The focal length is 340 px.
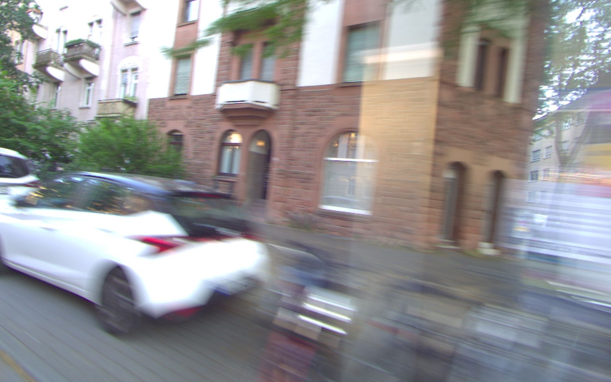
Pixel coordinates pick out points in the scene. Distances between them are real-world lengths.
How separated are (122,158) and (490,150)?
13253 mm

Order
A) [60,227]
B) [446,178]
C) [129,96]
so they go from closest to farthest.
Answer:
[60,227] → [446,178] → [129,96]

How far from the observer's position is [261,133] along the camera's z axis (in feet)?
49.6

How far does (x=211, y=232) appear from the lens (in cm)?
338

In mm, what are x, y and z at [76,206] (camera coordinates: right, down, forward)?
(-2527, 158, 3708)

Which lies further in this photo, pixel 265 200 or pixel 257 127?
pixel 265 200

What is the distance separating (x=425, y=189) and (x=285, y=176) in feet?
17.4

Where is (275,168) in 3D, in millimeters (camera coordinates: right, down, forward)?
(-1199, -848, 13518)

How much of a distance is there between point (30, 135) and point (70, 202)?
40.9 ft

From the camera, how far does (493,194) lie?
42.0 feet

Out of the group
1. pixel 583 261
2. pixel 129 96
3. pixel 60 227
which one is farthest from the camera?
pixel 129 96

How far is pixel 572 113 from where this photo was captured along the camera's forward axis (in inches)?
57.1

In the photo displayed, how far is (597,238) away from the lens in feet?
4.61

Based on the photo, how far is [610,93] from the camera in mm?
1412

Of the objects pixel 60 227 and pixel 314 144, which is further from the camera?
pixel 314 144

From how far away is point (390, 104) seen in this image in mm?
1477

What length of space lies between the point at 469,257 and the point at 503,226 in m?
2.52

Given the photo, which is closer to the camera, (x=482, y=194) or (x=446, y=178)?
(x=446, y=178)

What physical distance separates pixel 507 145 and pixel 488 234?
10.7 feet

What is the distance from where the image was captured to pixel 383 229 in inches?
440

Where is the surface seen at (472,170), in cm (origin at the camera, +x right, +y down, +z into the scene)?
(567, -66, 1147)

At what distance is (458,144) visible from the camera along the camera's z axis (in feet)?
36.5

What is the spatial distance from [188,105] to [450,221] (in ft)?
42.5
